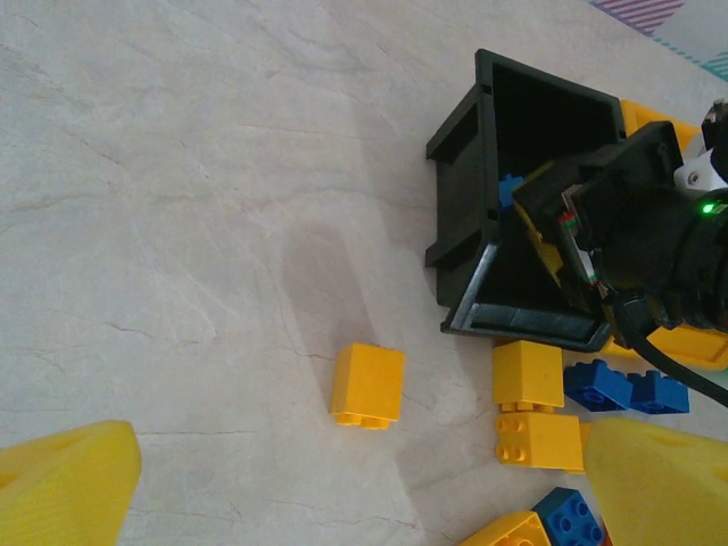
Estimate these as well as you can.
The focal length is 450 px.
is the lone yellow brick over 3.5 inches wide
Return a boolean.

false

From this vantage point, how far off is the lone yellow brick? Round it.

~10 inches

